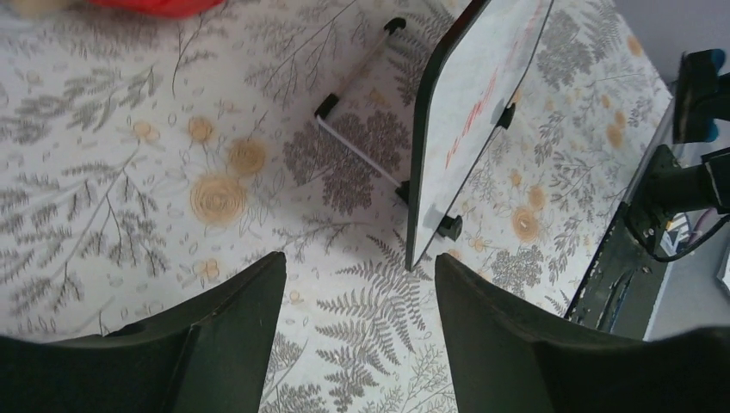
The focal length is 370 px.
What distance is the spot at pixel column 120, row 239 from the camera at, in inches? 9.5 in
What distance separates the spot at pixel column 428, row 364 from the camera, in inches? 12.8 in
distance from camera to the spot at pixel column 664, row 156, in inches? 22.9 in
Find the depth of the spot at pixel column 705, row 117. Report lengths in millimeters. 288 mm
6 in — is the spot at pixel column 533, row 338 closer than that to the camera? yes
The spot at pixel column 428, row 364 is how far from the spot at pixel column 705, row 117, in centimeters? 30.0 cm
